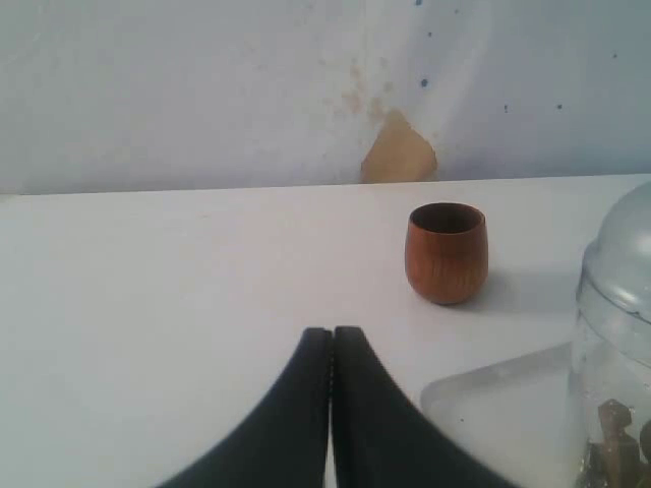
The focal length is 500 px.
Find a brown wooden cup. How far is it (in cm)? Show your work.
Position in the image: (446, 246)
Edge pixels: (446, 203), (446, 303)
Size in the image = 303 - 203 = 100 px
True size ≈ 8.9 cm
Distance = focal length × true size / size in the image = 500 × 8.9 / 100 = 44.5 cm
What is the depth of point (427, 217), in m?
0.456
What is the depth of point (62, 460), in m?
0.347
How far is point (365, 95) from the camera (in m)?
0.652
